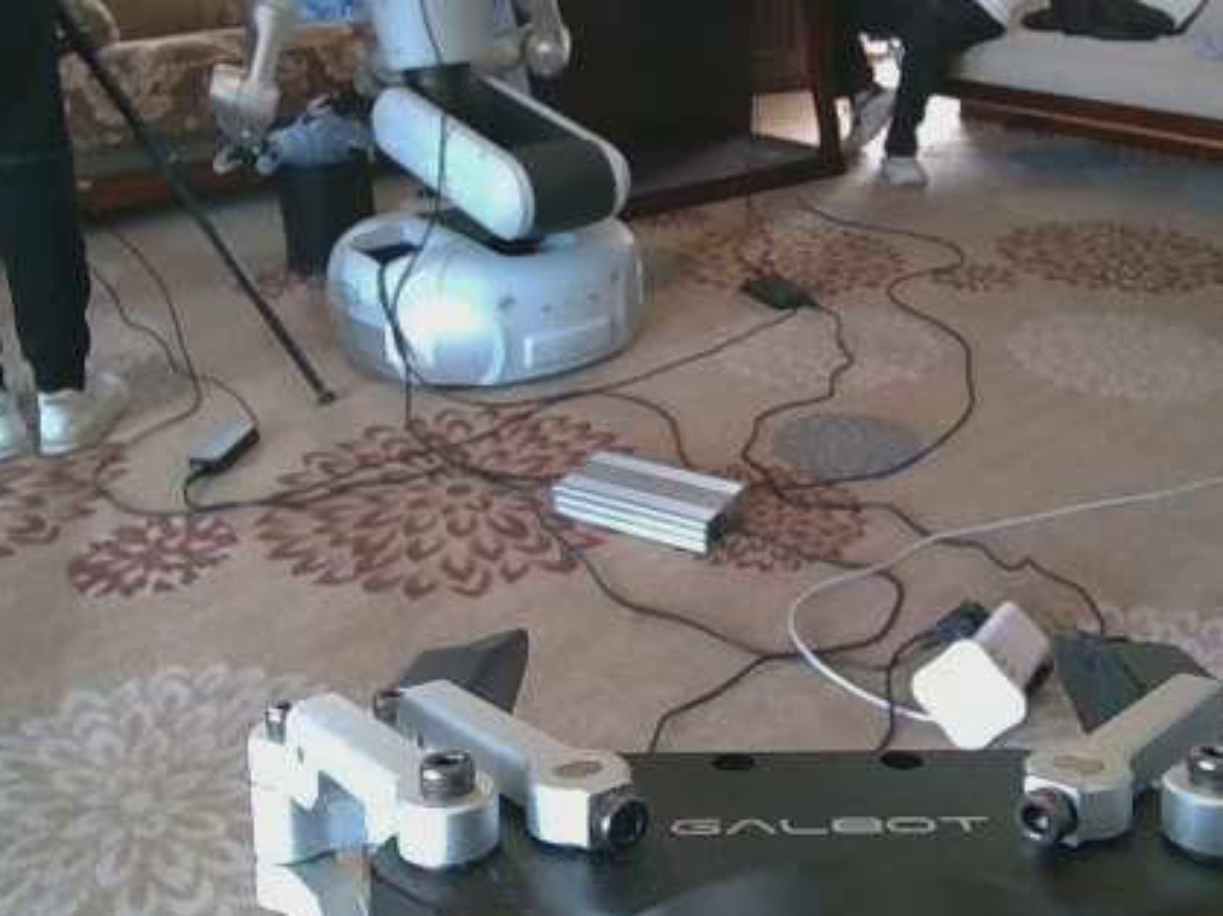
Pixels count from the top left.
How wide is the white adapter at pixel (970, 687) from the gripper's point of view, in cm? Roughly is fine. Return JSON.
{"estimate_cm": 10}
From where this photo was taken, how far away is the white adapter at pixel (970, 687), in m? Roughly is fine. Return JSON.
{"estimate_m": 1.21}
